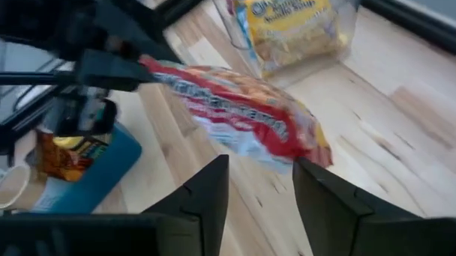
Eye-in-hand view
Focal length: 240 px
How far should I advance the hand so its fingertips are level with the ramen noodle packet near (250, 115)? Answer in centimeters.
3.1cm

